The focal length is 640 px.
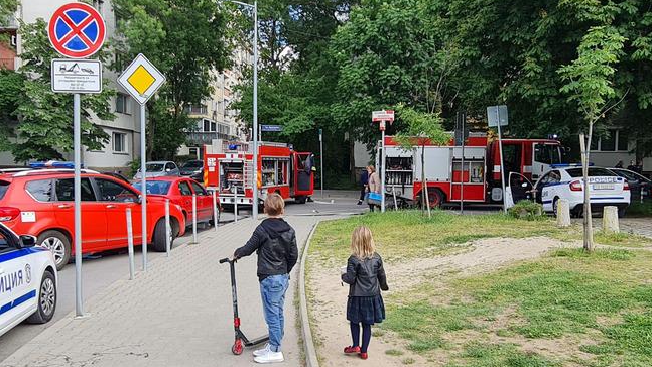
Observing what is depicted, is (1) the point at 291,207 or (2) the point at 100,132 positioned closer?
(1) the point at 291,207

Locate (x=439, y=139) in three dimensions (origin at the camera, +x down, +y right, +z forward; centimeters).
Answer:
(-125, 327, 1872)

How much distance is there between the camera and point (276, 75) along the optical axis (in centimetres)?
4134

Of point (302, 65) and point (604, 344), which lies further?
point (302, 65)

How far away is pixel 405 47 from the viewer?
3005 centimetres

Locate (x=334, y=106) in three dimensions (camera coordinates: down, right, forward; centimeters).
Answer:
(-380, 39, 3200)

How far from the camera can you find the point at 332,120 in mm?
36448

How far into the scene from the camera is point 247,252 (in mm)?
6041

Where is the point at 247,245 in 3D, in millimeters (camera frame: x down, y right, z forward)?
(596, -756, 6111)

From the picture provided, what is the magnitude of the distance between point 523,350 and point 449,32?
63.3 ft

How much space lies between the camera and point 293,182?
30.0 metres

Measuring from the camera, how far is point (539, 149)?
1024 inches

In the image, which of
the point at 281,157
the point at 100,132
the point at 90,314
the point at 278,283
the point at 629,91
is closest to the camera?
the point at 278,283

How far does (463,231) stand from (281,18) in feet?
92.6

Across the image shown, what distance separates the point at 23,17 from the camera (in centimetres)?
3778

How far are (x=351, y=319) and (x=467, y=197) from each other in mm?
20152

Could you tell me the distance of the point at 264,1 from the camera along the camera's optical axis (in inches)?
1528

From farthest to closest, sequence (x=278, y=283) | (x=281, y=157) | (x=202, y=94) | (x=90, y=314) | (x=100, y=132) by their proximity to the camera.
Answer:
(x=202, y=94), (x=100, y=132), (x=281, y=157), (x=90, y=314), (x=278, y=283)

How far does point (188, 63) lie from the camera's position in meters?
43.5

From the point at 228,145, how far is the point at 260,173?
6.82 ft

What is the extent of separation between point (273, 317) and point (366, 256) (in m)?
1.06

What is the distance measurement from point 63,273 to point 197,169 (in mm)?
27712
